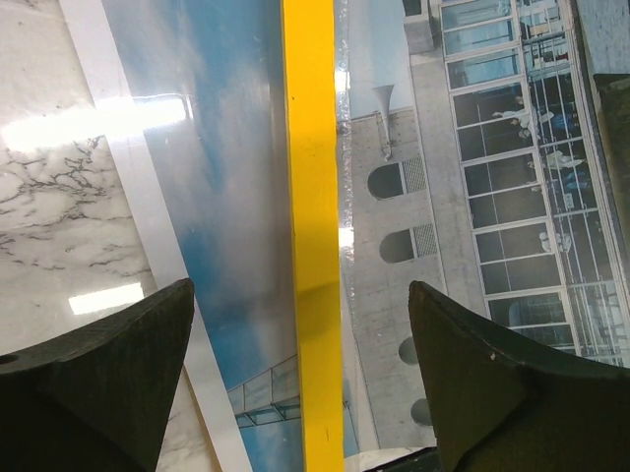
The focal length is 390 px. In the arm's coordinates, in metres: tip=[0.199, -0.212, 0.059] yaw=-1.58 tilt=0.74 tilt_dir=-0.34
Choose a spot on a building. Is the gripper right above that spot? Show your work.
Building: at (488, 206)
Where the gripper would land: (277, 262)
Gap right in the picture ≈ 0.120 m
Gap up in the picture ≈ 0.025 m
Picture right, in the arm's axes = (cos(yaw), sin(yaw)) = (cos(-1.58), sin(-1.58)) = (-0.009, -1.000)
Picture up, in the arm's axes = (-sin(yaw), cos(yaw)) = (1.000, -0.009)
Move = gap right · picture right + gap up · picture up = 0.120 · (-0.009, -1.000) + 0.025 · (1.000, -0.009) = (0.024, -0.120) m
Goal = tip + move = (0.199, -0.212) + (0.024, -0.120) = (0.223, -0.332) m
Length of the move = √(0.024² + (-0.120)²) = 0.122 m
Lined up (within 0.02 m)? 0.122 ≥ 0.02, so no
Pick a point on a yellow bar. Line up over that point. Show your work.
Yellow bar: at (309, 20)
Where the gripper would land: (277, 262)
Gap right in the picture ≈ 0.010 m
Gap up in the picture ≈ 0.104 m
Picture right, in the arm's axes = (cos(yaw), sin(yaw)) = (cos(-1.58), sin(-1.58)) = (-0.009, -1.000)
Picture up, in the arm's axes = (-sin(yaw), cos(yaw)) = (1.000, -0.009)
Move = gap right · picture right + gap up · picture up = 0.010 · (-0.009, -1.000) + 0.104 · (1.000, -0.009) = (0.104, -0.011) m
Goal = tip + move = (0.199, -0.212) + (0.104, -0.011) = (0.303, -0.223) m
Length of the move = √(0.104² + (-0.011)²) = 0.105 m
Lined up already (within 0.02 m)? 0.105 ≥ 0.02, so no
